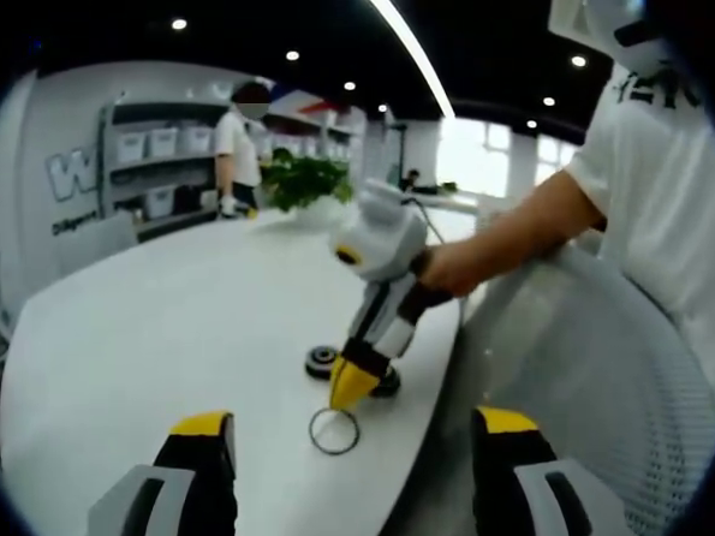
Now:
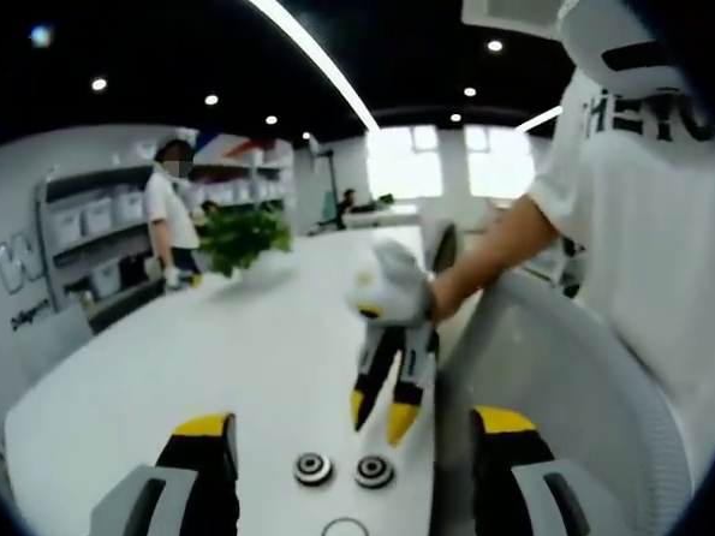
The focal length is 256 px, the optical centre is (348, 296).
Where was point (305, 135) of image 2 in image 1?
[382, 107]
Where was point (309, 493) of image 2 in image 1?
[314, 388]
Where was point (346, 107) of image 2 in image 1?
[426, 89]
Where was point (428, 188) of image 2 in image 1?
[492, 187]
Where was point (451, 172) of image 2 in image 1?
[518, 177]
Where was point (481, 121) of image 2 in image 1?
[555, 134]
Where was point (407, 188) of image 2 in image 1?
[472, 182]
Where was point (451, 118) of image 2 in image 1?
[527, 123]
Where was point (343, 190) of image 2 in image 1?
[408, 169]
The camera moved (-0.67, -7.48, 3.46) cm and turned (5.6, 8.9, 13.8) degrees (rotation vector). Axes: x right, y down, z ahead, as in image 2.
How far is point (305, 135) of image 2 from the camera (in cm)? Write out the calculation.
In image 1: (382, 107)
Lens distortion: too large to triangulate
Depth by eye ~ 460.7 cm
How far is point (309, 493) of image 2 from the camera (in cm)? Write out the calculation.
In image 1: (314, 388)
Lens distortion: too large to triangulate
Depth by eye ~ 21.3 cm
